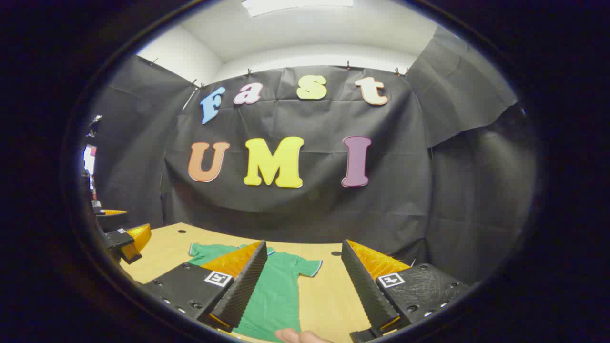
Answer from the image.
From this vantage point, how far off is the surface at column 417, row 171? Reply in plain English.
It's about 69.4 centimeters away.

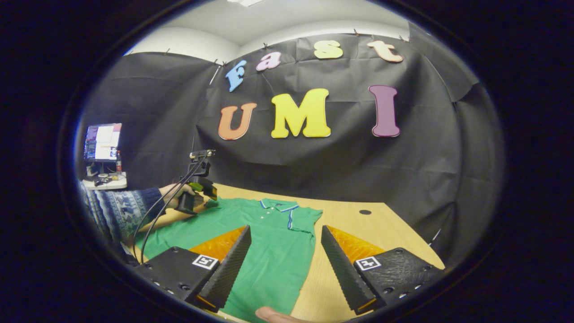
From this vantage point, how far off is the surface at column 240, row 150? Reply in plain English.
It's about 89.9 centimeters away.

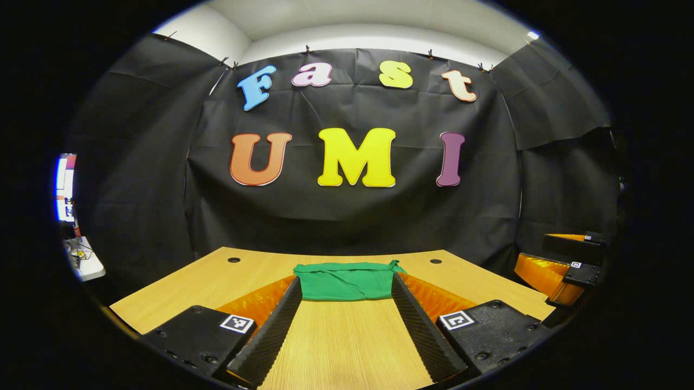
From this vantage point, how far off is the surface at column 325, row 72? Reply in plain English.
It's about 69.7 centimeters away.

